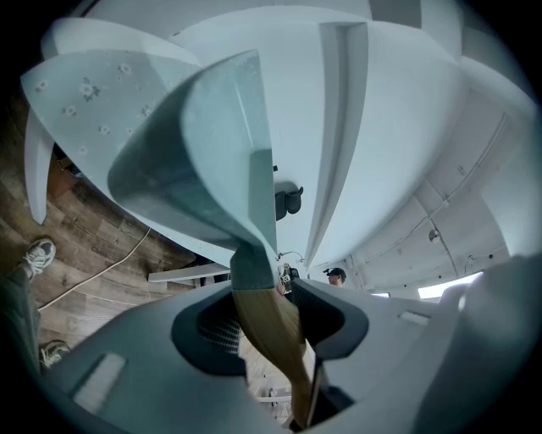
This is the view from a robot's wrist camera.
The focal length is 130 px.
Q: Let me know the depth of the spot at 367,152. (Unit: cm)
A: 67.8
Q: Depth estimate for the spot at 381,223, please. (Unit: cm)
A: 195.5
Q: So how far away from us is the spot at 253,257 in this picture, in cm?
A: 8.4
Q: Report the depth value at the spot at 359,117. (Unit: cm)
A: 50.0
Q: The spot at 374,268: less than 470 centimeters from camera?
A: Yes.
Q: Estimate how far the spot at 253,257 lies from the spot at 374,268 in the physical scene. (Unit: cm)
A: 402.5
